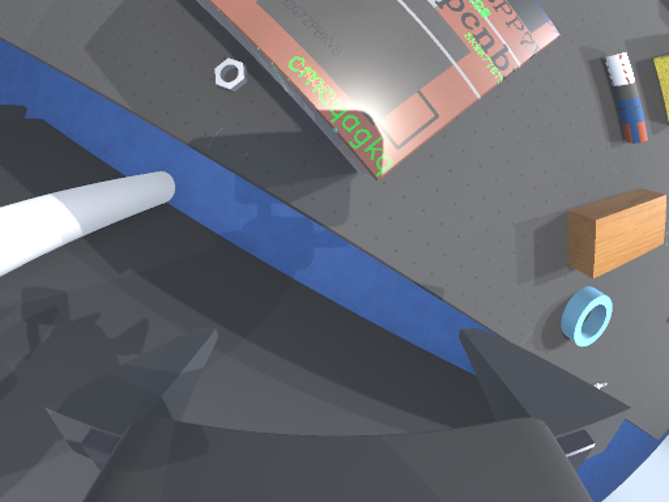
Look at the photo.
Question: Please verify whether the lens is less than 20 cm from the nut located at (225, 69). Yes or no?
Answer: yes

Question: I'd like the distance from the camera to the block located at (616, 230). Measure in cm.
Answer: 16.0 cm

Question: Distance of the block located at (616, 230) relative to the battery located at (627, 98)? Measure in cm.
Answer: 10.3 cm

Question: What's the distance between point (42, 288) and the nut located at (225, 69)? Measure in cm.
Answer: 40.2 cm

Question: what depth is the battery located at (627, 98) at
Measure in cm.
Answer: 14.4 cm

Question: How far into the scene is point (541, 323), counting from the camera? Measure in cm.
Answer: 21.3 cm

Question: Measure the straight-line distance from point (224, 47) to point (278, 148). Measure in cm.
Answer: 7.0 cm

